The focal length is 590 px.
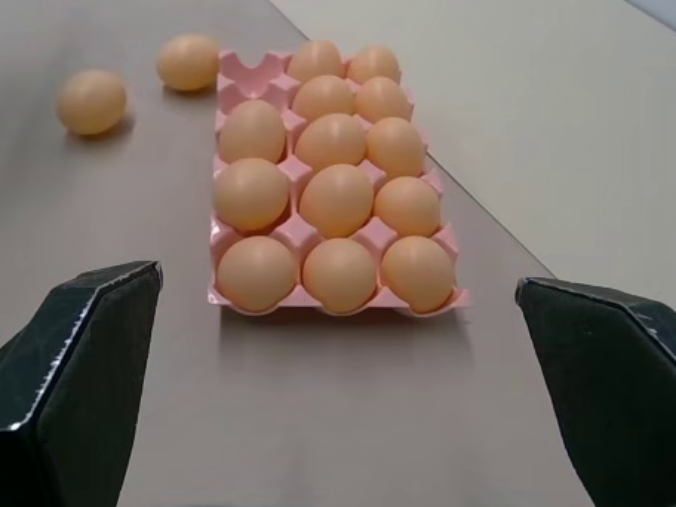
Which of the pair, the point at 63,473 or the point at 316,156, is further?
the point at 316,156

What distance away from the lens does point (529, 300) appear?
103 millimetres

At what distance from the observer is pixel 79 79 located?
0.38 m

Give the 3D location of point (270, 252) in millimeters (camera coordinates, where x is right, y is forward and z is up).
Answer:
(-35, 299, 0)

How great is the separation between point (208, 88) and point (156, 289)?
1.261ft

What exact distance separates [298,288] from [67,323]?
0.23 meters

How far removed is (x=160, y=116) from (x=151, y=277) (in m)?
0.36

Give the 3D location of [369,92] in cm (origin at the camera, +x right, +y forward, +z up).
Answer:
(2.2, 40.5, 11.1)

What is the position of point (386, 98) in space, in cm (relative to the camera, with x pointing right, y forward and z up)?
(3.3, 40.4, 10.6)

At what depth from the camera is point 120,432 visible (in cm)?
7.7

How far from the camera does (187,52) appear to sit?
423mm

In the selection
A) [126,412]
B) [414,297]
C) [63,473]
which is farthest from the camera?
[414,297]

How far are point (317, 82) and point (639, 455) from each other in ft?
1.18

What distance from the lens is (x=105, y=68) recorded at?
1.465ft

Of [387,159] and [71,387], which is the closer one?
[71,387]

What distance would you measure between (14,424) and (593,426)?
2.87 inches

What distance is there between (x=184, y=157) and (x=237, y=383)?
0.585 feet

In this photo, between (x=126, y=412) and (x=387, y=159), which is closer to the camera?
(x=126, y=412)

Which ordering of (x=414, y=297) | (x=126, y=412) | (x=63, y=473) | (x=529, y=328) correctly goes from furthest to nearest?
(x=414, y=297) > (x=529, y=328) > (x=126, y=412) > (x=63, y=473)

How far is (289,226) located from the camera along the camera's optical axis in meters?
0.33

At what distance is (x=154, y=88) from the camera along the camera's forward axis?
442 millimetres

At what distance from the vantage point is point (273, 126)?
362mm

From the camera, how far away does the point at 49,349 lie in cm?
6.3
